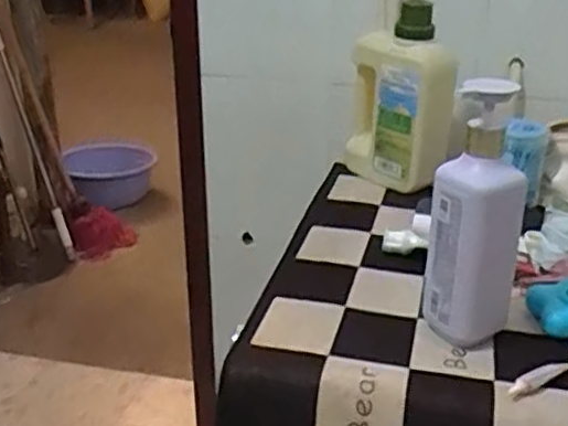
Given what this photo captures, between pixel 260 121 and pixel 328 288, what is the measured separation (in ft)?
1.772

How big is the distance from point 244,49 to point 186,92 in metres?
0.147

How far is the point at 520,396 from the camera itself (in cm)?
65.5

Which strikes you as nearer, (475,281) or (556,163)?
(475,281)

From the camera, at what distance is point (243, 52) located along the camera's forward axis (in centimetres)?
123.4

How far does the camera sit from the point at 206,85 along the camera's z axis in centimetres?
127.6

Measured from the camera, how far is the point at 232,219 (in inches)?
55.33

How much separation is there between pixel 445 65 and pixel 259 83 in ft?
1.258

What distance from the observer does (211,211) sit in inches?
55.33

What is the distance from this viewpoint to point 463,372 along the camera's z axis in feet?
2.278

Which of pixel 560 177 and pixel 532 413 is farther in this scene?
pixel 560 177

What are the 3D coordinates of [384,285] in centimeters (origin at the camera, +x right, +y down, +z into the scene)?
(11.9, 8.6, 86.5)

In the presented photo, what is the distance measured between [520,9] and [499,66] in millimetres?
92

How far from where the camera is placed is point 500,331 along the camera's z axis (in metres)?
0.738

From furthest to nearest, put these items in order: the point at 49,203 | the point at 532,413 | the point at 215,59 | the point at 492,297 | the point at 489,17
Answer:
the point at 49,203
the point at 215,59
the point at 489,17
the point at 492,297
the point at 532,413

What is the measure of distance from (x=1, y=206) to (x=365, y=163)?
151.7 cm

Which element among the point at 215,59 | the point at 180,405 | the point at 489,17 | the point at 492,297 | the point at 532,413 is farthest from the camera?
the point at 180,405

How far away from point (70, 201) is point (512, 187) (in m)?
2.228

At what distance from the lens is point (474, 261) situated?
2.236 feet

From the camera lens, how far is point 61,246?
2503mm

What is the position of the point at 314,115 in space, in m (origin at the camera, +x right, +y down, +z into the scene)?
(0.056, -0.176, 1.324)

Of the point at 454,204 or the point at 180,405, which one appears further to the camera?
the point at 180,405

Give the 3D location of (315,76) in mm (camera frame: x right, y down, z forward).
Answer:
(56, -238, 1277)
